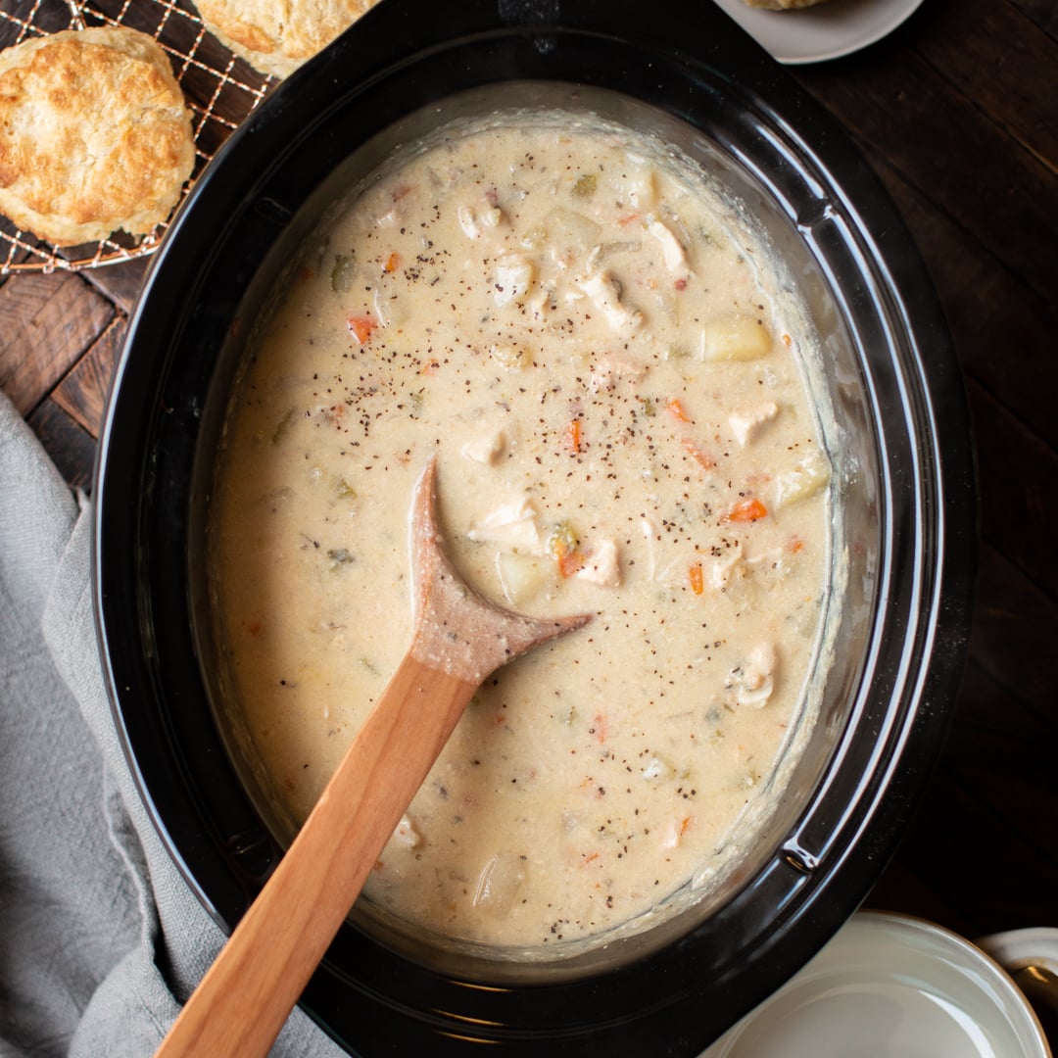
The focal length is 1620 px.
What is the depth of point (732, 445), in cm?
51.3
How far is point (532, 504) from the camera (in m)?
0.51
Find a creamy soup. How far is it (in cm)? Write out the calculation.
Location: (541, 506)
Edge pixels: (515, 120), (553, 944)
Size in pixels = sqrt((553 - 515)^2 + (944 - 120)^2) = 825 px
Actual size: about 26.0 cm
Distance = focal length * actual size / size in pixels = 1620 * 26.0 / 825 = 51.1 cm
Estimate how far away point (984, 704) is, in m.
0.59
